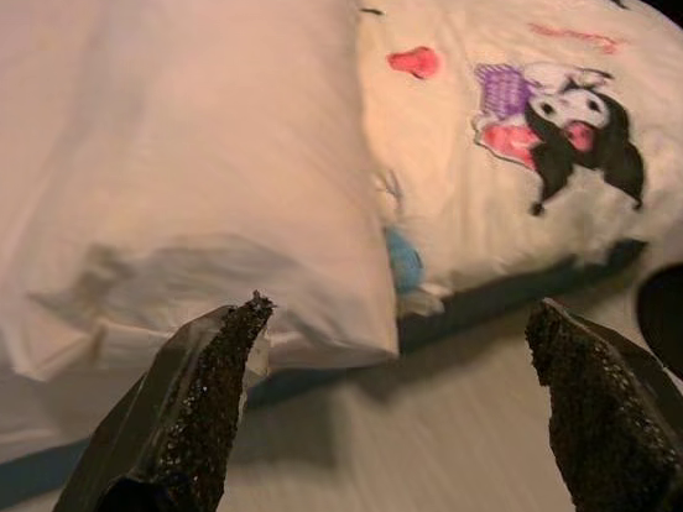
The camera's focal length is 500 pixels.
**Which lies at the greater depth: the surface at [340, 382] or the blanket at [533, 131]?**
the surface at [340, 382]

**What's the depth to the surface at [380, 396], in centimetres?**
89.6 centimetres

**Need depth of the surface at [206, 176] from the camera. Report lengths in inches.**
17.7 inches

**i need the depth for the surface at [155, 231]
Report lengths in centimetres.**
43.3 centimetres

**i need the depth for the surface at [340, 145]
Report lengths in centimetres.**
50.3 centimetres

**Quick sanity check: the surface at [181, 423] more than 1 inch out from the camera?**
yes

